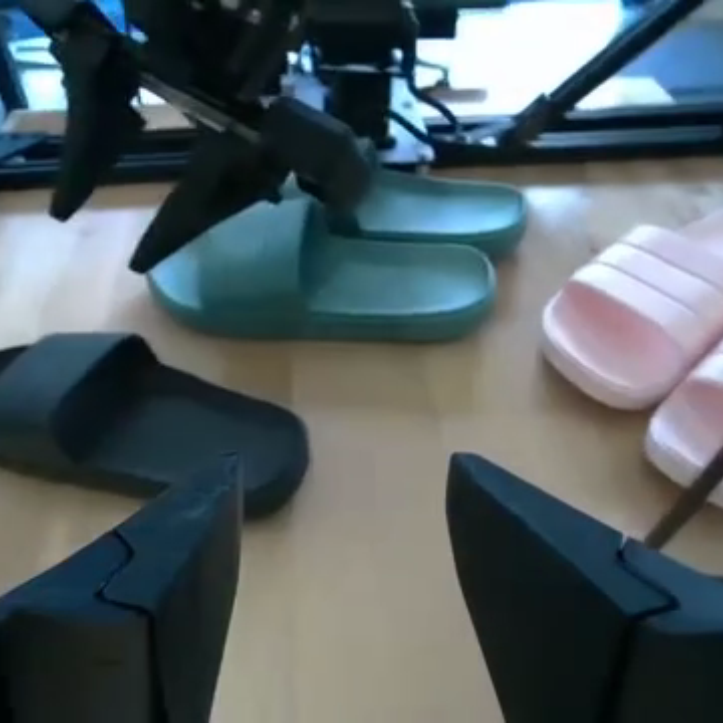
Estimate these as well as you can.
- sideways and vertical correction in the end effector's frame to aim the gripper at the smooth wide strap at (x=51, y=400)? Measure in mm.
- left 147 millimetres, down 87 millimetres
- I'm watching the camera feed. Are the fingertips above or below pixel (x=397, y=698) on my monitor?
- above
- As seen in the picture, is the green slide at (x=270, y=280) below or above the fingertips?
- above
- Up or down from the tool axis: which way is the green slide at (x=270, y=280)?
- down
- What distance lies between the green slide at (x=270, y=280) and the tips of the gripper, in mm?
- approx. 347 millimetres
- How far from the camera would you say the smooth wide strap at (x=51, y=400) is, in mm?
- approx. 366 millimetres
